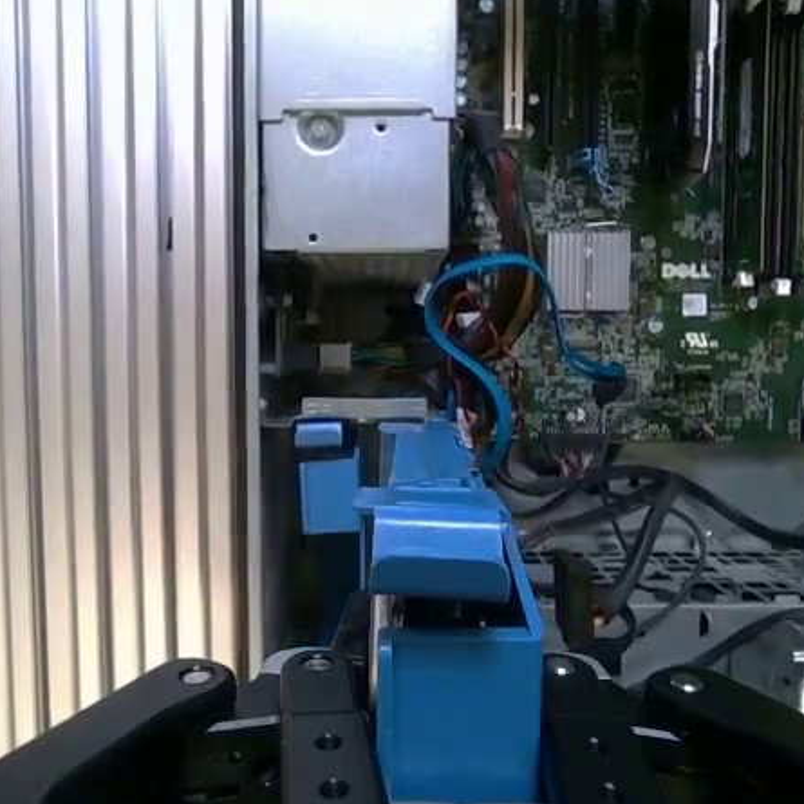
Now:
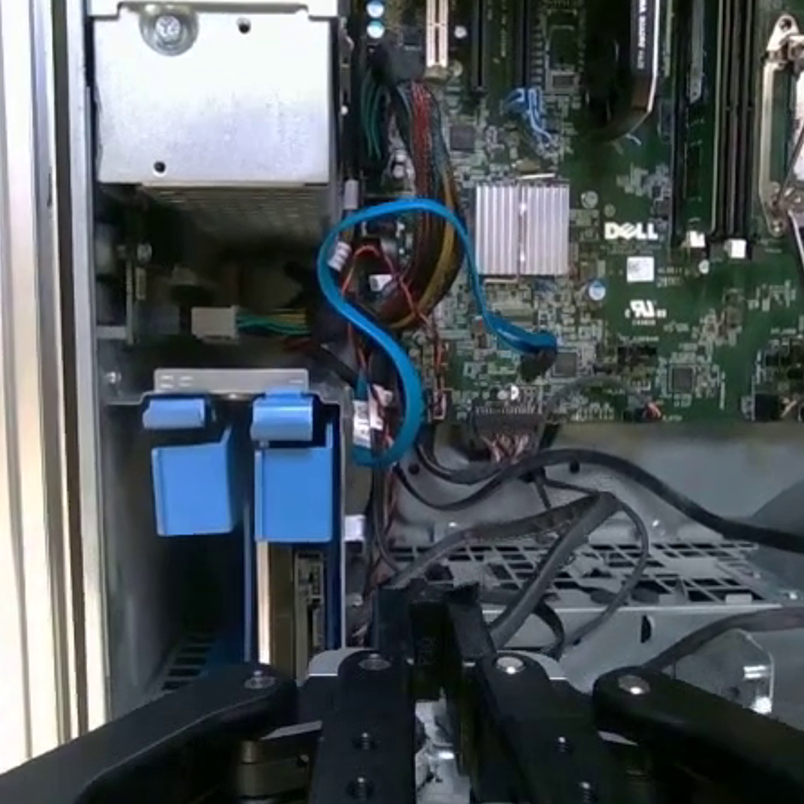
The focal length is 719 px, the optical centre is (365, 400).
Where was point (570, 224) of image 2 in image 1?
[631, 266]
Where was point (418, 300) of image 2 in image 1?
[502, 336]
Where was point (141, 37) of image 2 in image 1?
[299, 136]
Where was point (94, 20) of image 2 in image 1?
[264, 124]
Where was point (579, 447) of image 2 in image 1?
[639, 463]
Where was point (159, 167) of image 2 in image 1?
[313, 237]
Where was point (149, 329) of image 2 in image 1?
[288, 364]
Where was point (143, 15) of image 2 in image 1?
[301, 119]
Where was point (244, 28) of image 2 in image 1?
[381, 127]
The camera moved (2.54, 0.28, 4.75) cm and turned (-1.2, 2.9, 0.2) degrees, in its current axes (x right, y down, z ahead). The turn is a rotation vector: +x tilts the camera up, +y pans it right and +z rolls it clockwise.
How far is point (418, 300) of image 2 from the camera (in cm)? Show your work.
In image 1: (502, 336)
Lens distortion: small
With the camera's turn undone = (502, 336) rotated by (1.2, -2.9, -0.2) degrees = (465, 321)
Parallax in x = 465 - 418 = 47 px
Pixels from centre = 465 - 365 = 100 px
Depth = (focal length * move right - pixels from centre * move ahead) / parallax = (719 * 2.54 - 100 * 4.75) / 47 = (1826.26 - 475) / 47 = 1351.26 / 47 = 28.8 cm
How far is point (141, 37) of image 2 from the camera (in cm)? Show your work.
In image 1: (299, 136)
Lens distortion: small
With the camera's turn undone = (299, 136) rotated by (1.2, -2.9, -0.2) degrees = (260, 117)
Parallax in x = 260 - 141 = 119 px
Pixels from centre = 260 - 365 = -105 px
Depth = (focal length * move right - pixels from centre * move ahead) / parallax = (719 * 2.54 - (-105) * 4.75) / 119 = (1826.26 - (-498.75)) / 119 = 2325.01 / 119 = 19.5 cm
